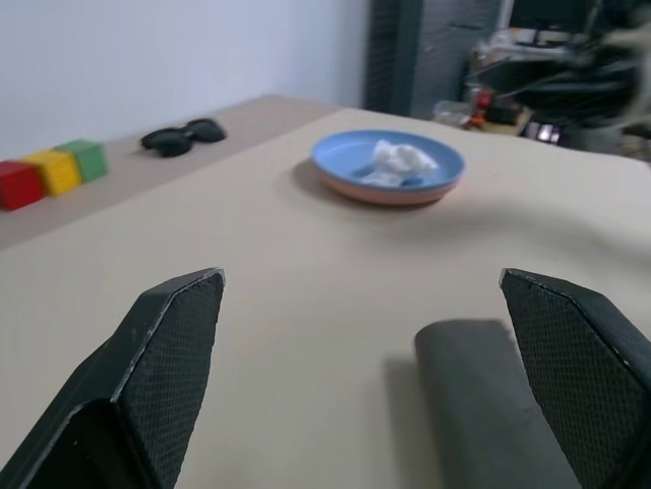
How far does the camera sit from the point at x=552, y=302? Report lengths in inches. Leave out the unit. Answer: 3
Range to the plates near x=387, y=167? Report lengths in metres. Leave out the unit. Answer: 0.48
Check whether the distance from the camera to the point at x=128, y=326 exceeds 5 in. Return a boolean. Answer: False
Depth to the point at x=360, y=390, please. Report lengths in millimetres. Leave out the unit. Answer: 242
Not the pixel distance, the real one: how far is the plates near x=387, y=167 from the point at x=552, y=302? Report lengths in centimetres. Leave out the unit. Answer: 42
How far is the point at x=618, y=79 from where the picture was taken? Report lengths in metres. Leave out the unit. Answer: 0.29
